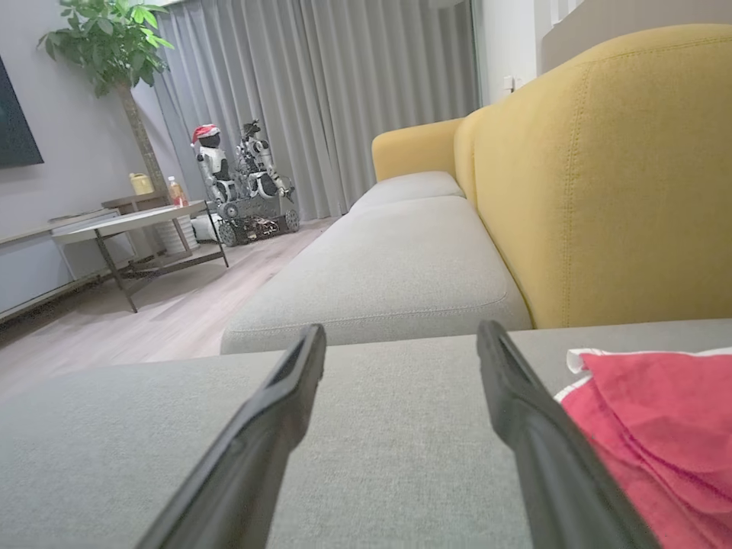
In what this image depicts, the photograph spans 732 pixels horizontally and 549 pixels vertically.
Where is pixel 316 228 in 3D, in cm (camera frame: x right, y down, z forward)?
(-44.9, -41.4, 352.3)

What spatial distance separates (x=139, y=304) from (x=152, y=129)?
211.8cm

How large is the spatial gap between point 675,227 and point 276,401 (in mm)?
550

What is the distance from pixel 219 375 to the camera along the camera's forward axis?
0.449 metres

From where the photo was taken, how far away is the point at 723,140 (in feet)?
1.323

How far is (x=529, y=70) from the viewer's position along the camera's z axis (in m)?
1.715

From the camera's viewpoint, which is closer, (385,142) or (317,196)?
(385,142)

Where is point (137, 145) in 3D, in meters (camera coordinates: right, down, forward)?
(-1.932, -1.091, 3.412)

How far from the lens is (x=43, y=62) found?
2.693 m

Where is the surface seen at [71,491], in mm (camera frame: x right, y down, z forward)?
(-239, 176, 302)

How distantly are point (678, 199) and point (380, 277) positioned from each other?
463 millimetres

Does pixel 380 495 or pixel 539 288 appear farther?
pixel 539 288

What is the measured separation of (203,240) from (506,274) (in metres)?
3.490

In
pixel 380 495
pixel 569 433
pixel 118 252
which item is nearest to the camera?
pixel 569 433

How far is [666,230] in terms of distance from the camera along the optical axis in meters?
0.445

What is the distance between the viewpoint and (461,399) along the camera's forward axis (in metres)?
0.306

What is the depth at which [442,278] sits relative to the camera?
0.669 m

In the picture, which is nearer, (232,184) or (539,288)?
(539,288)

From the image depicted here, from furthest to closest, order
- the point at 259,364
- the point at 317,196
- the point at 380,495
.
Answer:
the point at 317,196 → the point at 259,364 → the point at 380,495

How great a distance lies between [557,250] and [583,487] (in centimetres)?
52.2

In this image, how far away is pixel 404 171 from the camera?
113.02 inches

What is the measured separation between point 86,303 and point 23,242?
48.4 cm

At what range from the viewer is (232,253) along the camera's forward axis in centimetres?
311.0
